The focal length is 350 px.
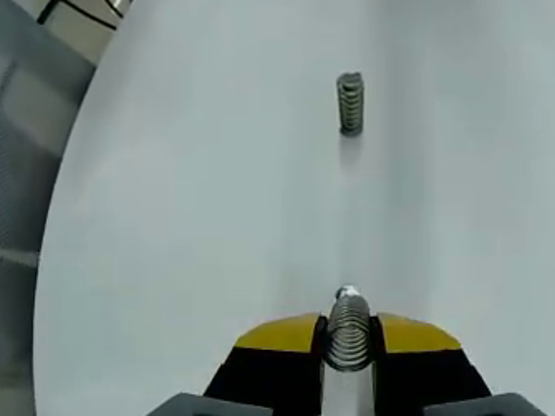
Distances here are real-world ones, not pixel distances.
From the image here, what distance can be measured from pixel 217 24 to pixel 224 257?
0.215m

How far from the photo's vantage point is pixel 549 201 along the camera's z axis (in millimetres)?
192

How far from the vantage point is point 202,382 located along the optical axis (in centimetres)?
20.3

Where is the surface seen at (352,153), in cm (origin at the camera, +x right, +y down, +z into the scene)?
(5.0, -3.7, 23.1)

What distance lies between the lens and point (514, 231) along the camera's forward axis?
0.633 ft

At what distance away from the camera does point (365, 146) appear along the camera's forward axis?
0.756 feet

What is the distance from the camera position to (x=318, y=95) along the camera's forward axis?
0.250m

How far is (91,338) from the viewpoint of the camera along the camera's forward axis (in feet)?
0.737

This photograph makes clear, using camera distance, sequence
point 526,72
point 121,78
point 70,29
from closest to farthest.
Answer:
point 526,72 < point 121,78 < point 70,29

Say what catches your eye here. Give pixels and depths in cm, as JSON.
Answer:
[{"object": "spring", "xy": [350, 332], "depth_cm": 11.2}]

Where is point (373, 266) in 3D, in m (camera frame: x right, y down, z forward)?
(0.057, 0.036, 0.206)

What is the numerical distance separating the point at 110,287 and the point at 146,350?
53 mm

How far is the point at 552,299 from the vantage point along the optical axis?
0.173 m

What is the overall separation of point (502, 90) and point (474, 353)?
200mm

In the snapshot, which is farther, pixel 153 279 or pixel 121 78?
pixel 121 78

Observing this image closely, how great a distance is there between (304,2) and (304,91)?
108 millimetres

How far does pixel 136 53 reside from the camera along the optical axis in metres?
0.302

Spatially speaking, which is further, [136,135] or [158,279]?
[136,135]
